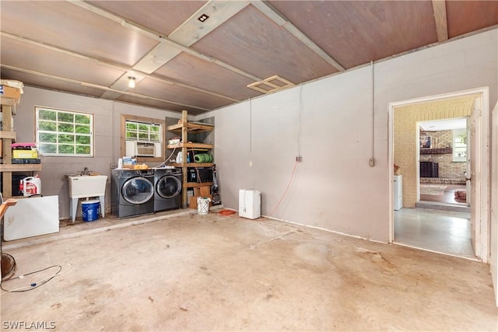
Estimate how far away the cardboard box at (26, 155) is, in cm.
338.3
